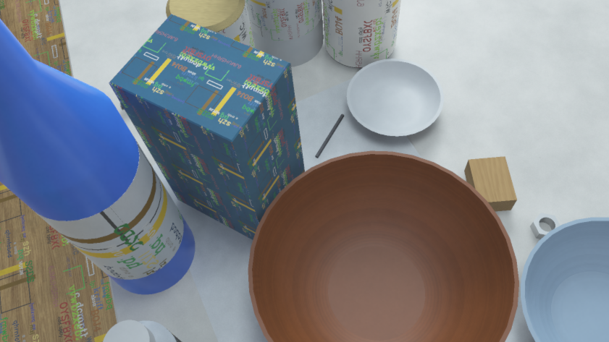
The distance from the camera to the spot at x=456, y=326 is 41.6 cm.
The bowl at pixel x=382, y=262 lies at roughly 46.0 cm from the camera.
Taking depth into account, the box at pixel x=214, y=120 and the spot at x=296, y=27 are 22.2 cm apart.
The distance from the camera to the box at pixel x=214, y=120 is 33.6 cm.
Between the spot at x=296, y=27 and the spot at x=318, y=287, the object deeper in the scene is the spot at x=296, y=27.
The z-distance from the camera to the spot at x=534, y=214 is 47.7 cm.
